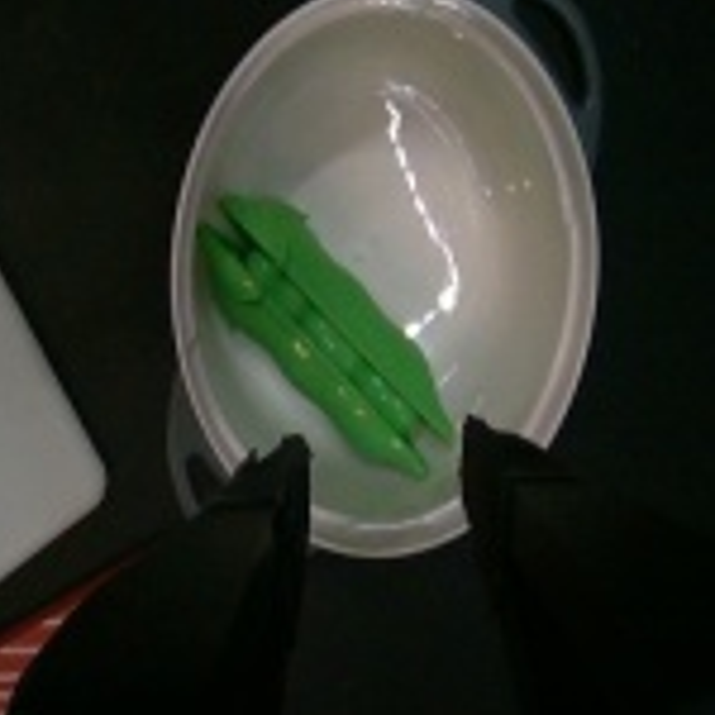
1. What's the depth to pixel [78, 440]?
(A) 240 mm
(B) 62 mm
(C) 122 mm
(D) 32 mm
(A) 240 mm
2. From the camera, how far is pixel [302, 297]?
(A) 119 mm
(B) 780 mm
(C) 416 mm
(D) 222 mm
(D) 222 mm
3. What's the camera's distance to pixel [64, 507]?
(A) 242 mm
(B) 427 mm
(A) 242 mm
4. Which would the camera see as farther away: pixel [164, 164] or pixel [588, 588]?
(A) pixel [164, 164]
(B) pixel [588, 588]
(A) pixel [164, 164]
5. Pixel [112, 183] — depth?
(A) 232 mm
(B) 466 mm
(A) 232 mm
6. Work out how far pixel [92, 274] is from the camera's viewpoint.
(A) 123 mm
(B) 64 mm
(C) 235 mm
(C) 235 mm
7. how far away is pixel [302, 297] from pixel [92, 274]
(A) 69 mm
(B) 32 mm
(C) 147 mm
(A) 69 mm
